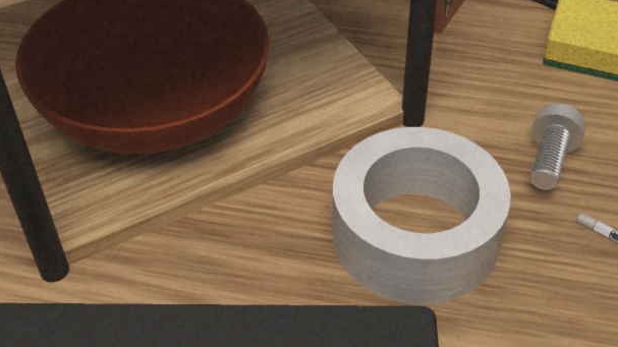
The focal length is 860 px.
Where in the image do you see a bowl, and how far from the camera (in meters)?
(144, 62), 0.696 meters

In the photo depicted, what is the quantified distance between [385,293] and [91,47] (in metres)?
0.309

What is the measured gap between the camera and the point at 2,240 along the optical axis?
599 mm

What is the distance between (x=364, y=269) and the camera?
551mm

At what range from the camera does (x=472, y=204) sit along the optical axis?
0.581 metres

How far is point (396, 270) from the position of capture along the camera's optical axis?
534 mm

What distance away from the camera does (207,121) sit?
581 mm

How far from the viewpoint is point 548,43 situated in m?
0.701

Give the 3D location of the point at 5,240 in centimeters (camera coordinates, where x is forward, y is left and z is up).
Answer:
(59.9, 20.5, -4.5)

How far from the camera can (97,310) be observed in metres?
0.543

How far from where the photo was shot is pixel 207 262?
0.583m

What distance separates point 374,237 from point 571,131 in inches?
7.62

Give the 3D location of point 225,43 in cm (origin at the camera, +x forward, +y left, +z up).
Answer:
(68.4, 6.6, 10.3)

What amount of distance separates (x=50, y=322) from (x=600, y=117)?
0.433 m

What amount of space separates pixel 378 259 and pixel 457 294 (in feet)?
0.202
